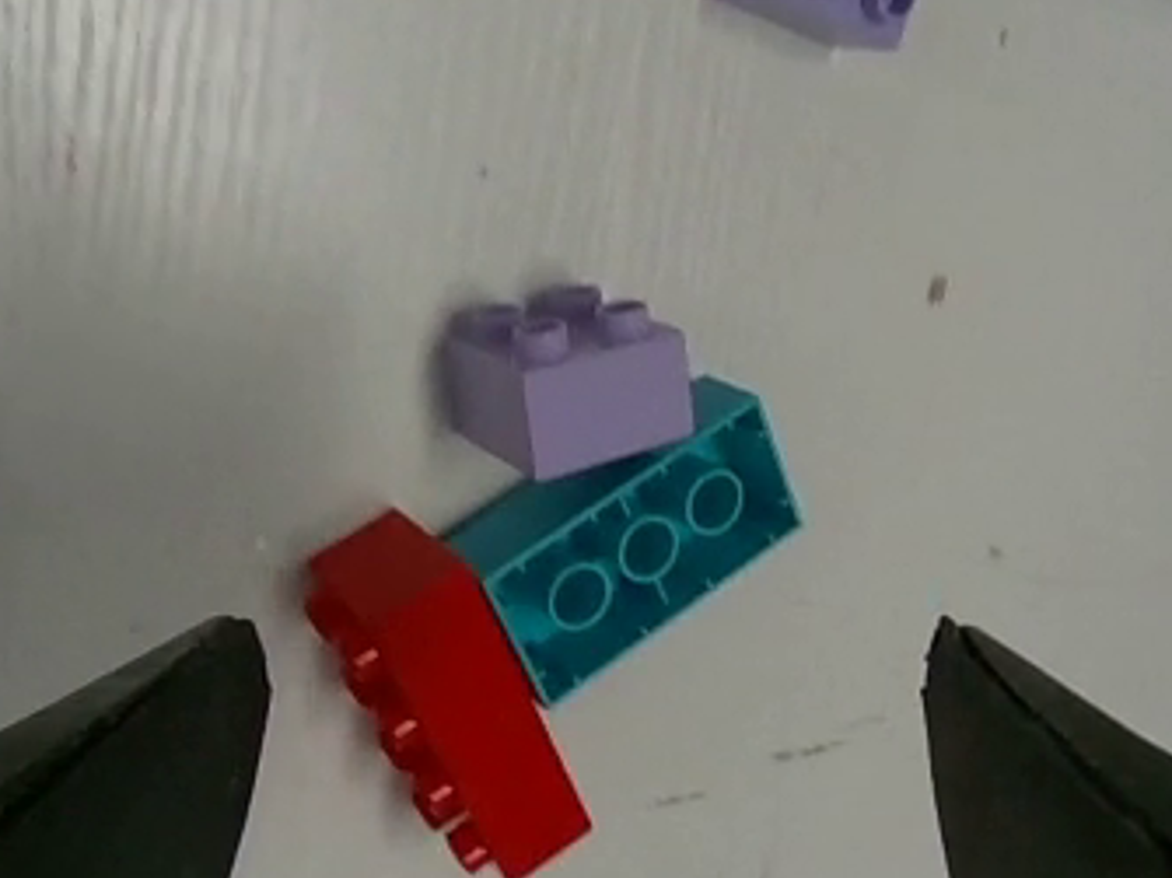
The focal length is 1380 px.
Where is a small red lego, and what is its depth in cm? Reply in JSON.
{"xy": [404, 610], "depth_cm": 22.4}
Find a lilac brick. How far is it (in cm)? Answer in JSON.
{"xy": [565, 383], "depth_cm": 22.5}
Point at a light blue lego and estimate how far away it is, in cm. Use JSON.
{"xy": [596, 557], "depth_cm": 25.6}
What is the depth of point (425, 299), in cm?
24.1
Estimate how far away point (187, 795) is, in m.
0.126
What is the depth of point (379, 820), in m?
0.268
